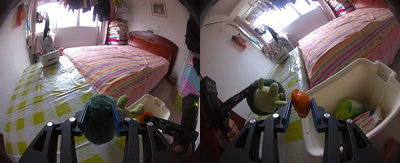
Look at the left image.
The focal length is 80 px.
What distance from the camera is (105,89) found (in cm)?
37.0

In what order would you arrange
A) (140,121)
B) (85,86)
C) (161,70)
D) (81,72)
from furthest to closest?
(161,70) > (81,72) > (85,86) > (140,121)

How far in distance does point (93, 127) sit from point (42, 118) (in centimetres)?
22.5

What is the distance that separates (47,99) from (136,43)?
2477 mm

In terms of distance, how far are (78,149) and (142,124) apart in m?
0.175

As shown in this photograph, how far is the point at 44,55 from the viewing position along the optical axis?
49.1 centimetres

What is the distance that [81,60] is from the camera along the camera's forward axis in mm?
659

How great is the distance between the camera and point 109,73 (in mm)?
455

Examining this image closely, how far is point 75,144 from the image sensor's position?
154 millimetres

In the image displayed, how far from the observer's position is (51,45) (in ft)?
4.903

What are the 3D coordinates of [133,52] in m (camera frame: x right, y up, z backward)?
(0.607, 0.579, -1.199)

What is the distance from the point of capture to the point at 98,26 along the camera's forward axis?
229.5 centimetres

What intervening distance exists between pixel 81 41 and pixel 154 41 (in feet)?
7.721

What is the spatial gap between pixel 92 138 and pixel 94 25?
10.417ft

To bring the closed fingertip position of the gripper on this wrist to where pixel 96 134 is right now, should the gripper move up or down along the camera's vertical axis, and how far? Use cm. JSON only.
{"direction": "down", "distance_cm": 3.9}

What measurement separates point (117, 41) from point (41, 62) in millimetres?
2305

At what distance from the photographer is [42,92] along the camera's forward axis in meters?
0.306

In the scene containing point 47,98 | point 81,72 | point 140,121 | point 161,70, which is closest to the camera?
point 140,121

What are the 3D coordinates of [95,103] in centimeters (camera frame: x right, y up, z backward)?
(-0.6, -2.7, -11.5)

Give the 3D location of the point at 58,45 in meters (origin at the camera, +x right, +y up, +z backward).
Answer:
(-1.340, 1.272, -2.004)

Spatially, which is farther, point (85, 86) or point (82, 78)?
point (82, 78)

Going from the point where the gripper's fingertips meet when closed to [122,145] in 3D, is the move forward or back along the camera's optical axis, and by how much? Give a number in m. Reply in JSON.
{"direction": "forward", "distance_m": 0.025}

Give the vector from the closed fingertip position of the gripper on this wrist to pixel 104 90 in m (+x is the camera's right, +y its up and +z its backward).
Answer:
(0.024, 0.008, -0.237)

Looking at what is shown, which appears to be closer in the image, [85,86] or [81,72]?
[85,86]

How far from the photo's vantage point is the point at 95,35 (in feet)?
8.165

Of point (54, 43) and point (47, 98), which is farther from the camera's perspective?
point (54, 43)

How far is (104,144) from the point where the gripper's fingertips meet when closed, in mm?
126
